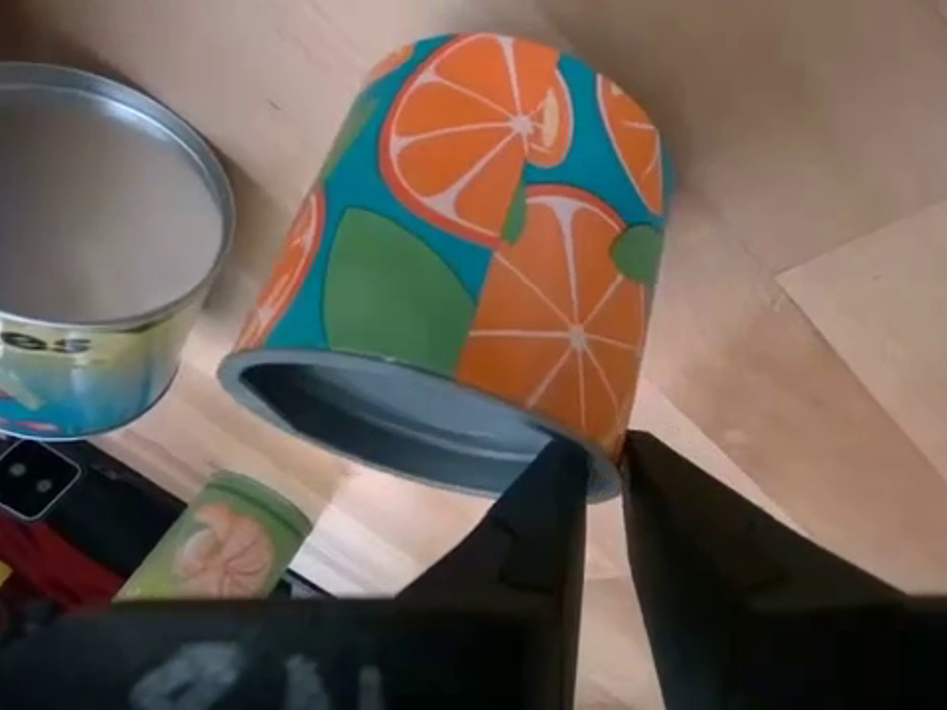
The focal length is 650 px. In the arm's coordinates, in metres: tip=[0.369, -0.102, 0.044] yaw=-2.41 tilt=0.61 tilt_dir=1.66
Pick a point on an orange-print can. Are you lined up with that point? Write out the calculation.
Orange-print can: at (440, 348)
Spot straight below the gripper: (692, 282)
Error right in the picture ≈ -0.020 m
Error up in the picture ≈ 0.036 m, after correcting for the viewing angle (in raw pixels, the point is below the landing spot)
Picture right, in the arm's axes = (cos(yaw), sin(yaw)) = (cos(-2.41), sin(-2.41)) = (-0.744, -0.668)
Picture up, in the arm's axes = (-sin(yaw), cos(yaw)) = (0.668, -0.744)
Move = error right * picture right + error up * picture up = -0.020 * (-0.744, -0.668) + 0.036 * (0.668, -0.744) = (0.039, -0.013) m
Goal = tip + move = (0.369, -0.102) + (0.039, -0.013) = (0.408, -0.115) m
Distance to move = sqrt(0.039^2 + (-0.013)^2) = 0.041 m
Lined up (within 0.02 m)? 0.041 >= 0.02, so no
